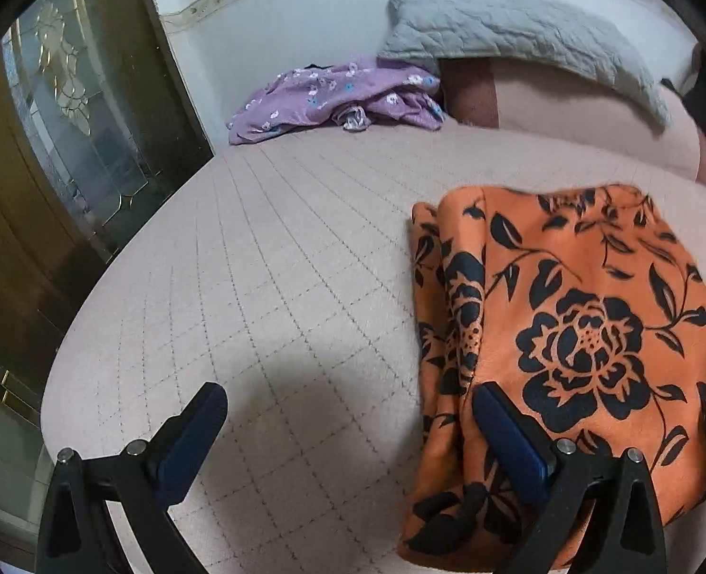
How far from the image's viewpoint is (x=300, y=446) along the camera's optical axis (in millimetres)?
145

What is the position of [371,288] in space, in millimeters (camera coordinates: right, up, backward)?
(14, -1, -220)

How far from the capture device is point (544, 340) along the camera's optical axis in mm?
111

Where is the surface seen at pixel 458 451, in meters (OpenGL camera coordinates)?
(0.044, -0.068, -0.102)

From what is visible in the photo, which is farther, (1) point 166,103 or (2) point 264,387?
(1) point 166,103

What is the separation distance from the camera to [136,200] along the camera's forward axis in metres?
0.706

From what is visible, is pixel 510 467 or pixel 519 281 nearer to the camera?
pixel 510 467

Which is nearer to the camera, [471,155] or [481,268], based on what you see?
[481,268]

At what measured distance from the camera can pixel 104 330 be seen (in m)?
0.259

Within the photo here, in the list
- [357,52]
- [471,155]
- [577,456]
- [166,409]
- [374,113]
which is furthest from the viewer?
[357,52]

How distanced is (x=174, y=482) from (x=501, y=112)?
0.669 m

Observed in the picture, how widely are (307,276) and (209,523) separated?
20.1 cm

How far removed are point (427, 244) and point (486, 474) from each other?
6.23 inches

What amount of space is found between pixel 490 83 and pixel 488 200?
47.6 cm

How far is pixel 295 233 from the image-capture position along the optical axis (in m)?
0.290

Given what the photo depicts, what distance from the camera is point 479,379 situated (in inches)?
4.49

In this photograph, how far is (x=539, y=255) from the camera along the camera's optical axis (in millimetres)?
137

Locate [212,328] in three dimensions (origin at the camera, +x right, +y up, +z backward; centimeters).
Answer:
(-11.7, -3.3, -22.1)

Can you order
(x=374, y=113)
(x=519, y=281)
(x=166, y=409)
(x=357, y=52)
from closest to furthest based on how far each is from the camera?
(x=519, y=281), (x=166, y=409), (x=374, y=113), (x=357, y=52)

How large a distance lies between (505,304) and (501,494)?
0.087 metres

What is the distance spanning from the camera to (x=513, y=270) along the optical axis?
0.449ft

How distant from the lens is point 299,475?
134 millimetres

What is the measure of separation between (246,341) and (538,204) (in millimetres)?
228
